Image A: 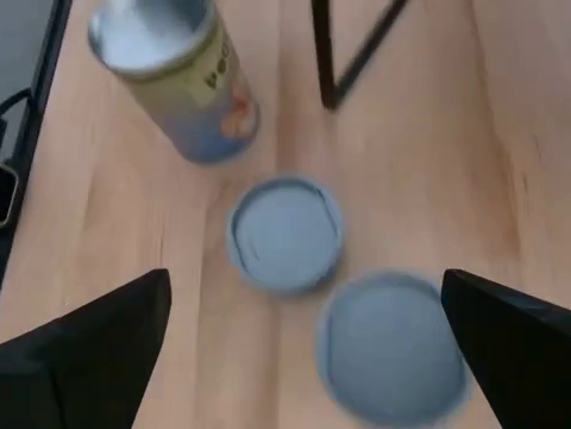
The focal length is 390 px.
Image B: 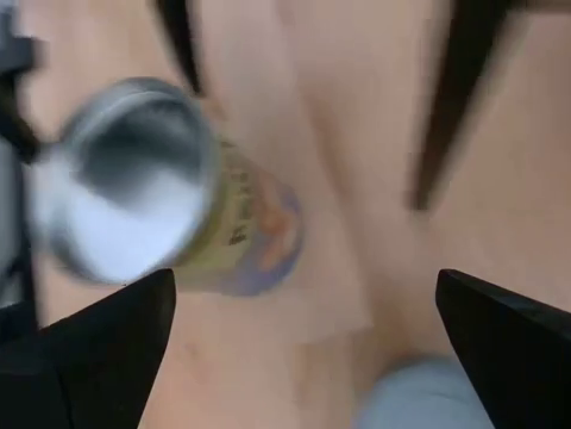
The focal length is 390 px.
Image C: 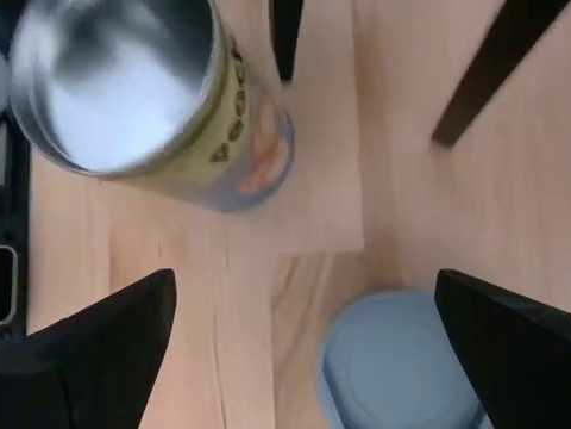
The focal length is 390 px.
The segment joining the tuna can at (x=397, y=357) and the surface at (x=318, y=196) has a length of 8 centimeters.
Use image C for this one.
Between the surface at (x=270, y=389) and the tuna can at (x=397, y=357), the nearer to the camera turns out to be the tuna can at (x=397, y=357).
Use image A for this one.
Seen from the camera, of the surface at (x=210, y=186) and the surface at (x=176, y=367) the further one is the surface at (x=210, y=186).
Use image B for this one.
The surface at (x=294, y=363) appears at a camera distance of 18 centimeters.
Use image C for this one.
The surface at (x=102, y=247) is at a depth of 21 centimeters.
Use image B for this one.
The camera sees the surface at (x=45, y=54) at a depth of 27 centimeters.
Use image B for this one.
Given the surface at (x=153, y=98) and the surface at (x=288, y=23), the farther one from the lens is the surface at (x=288, y=23).
